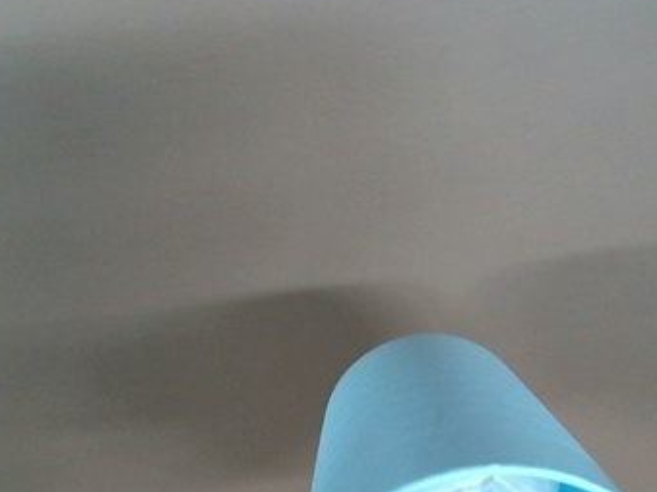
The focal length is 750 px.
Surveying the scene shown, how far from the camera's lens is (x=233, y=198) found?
10.27 inches

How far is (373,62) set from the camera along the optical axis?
24.5 centimetres

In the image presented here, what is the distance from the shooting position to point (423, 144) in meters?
0.253

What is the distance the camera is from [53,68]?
0.247 metres

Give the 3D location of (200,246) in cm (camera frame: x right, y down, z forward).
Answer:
(-4.5, 0.1, 26.7)

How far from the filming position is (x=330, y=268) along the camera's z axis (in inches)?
10.58

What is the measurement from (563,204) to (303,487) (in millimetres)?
152

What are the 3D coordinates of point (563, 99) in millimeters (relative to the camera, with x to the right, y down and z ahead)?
(77, -47, 247)

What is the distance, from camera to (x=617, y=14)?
0.238 meters

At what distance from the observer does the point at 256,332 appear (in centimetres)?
27.8

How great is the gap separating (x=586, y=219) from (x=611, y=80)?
4.7 cm

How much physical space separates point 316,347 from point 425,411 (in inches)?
4.74

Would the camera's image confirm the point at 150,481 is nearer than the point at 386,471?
No

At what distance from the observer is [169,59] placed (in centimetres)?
24.6

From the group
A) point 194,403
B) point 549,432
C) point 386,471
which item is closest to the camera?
point 386,471

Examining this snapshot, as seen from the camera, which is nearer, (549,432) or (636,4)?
(549,432)

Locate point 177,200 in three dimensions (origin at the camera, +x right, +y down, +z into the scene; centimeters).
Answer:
(-5.2, -1.5, 26.1)

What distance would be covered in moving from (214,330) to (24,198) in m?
0.079

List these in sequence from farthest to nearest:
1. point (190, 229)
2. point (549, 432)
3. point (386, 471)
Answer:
point (190, 229)
point (549, 432)
point (386, 471)

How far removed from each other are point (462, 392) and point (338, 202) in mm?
105

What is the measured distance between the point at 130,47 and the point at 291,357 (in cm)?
12.1

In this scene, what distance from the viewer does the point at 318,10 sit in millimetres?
240
